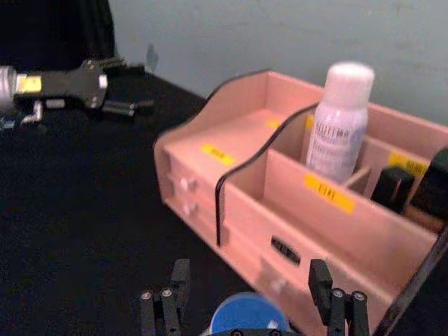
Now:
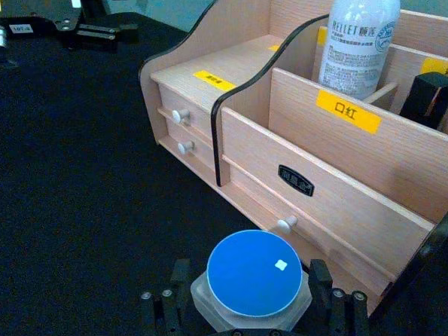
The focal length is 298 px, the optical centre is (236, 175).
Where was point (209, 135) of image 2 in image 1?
[212, 203]
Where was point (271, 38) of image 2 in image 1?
[266, 113]
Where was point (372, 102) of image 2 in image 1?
[349, 185]
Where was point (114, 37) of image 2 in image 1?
[133, 112]
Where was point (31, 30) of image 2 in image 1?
[63, 104]
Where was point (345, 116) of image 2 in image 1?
[327, 196]
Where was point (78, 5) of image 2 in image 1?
[105, 85]
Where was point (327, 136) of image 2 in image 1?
[312, 210]
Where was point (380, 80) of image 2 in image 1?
[357, 164]
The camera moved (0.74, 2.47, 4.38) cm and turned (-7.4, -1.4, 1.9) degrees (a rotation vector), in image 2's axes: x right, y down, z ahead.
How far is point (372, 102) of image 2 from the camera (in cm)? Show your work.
Same point in image 1: (349, 185)
Lens distortion: small
Corrected for the turn = (349, 185) rotated by (7.4, 1.4, -1.9) degrees = (358, 142)
Parallax in y = 142 - 102 = 40 px
Pixels from centre = 142 - 175 = -33 px
Depth = (focal length * move down - pixels from centre * move ahead) / parallax = (298 * 2.47 - (-33) * 4.38) / 40 = (736.06 - (-144.54)) / 40 = 880.6 / 40 = 22.0 cm
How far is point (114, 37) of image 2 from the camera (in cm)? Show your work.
Same point in image 1: (133, 112)
Lens distortion: small
Corrected for the turn = (133, 112) rotated by (7.4, 1.4, -1.9) degrees = (135, 75)
Parallax in y = 75 - 37 = 38 px
Pixels from centre = 75 - 175 = -100 px
Depth = (focal length * move down - pixels from centre * move ahead) / parallax = (298 * 2.47 - (-100) * 4.38) / 38 = (736.06 - (-438)) / 38 = 1174.06 / 38 = 30.9 cm
